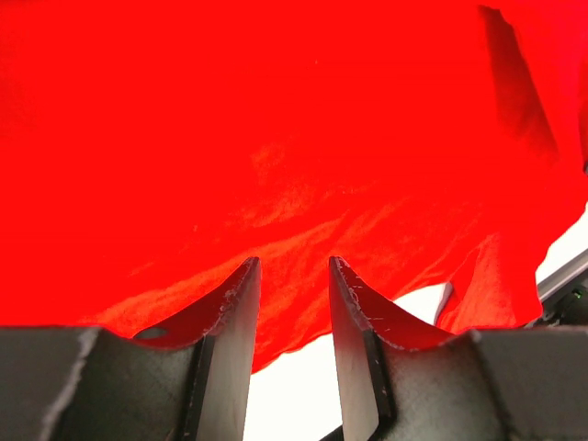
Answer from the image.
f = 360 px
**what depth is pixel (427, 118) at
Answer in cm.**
25.3

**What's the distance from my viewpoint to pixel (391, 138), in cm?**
24.5

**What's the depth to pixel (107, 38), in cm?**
15.4

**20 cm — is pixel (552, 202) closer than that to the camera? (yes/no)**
no

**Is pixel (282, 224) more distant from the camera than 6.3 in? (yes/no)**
yes

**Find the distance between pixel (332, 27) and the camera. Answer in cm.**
19.7

